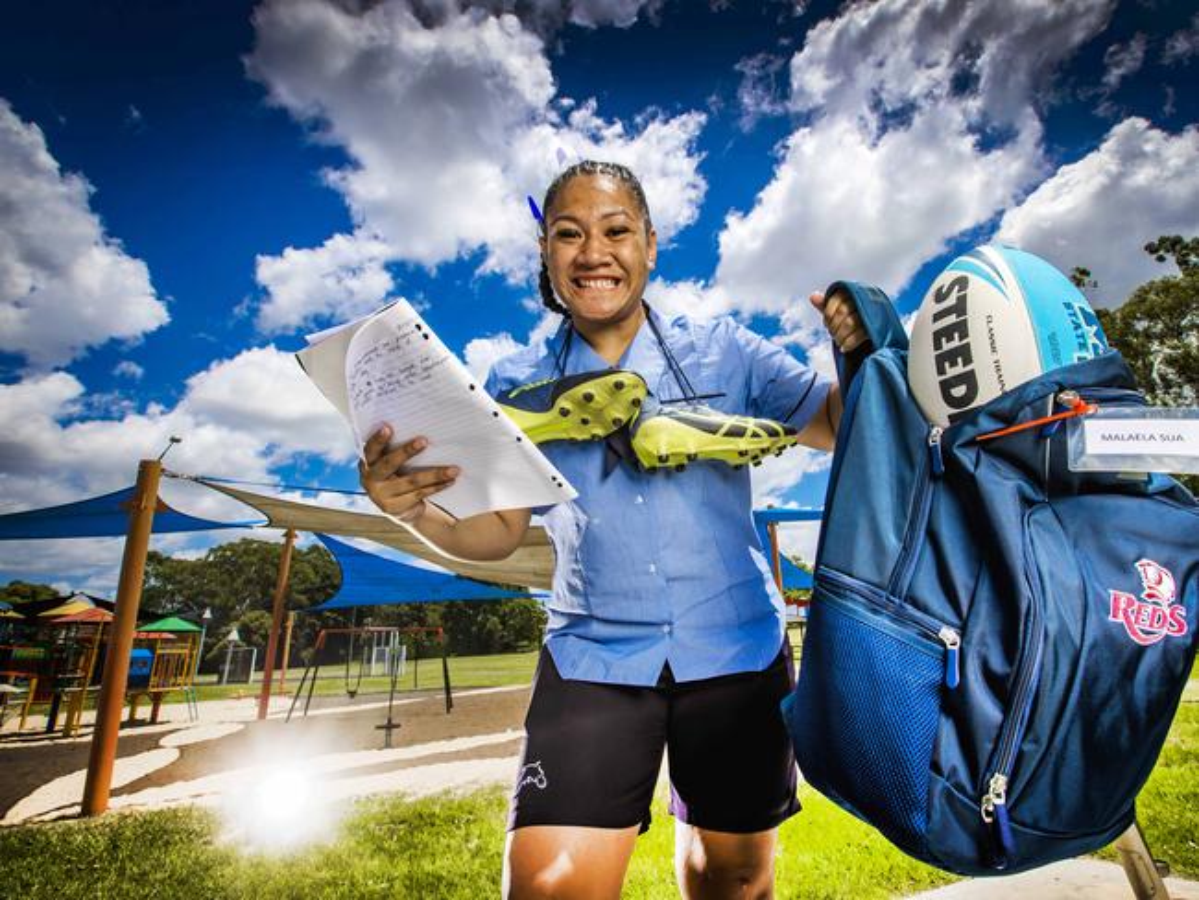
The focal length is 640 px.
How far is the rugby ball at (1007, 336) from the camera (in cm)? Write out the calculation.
Edges: (909, 387), (1090, 303)
Real size ≈ 30.6 cm
Apparent size = √((1090 − 909)² + (387 − 303)²) = 200 px
Distance from the camera = focal length × real size ÷ apparent size = 640 × 30.6 ÷ 200 = 97.9 cm
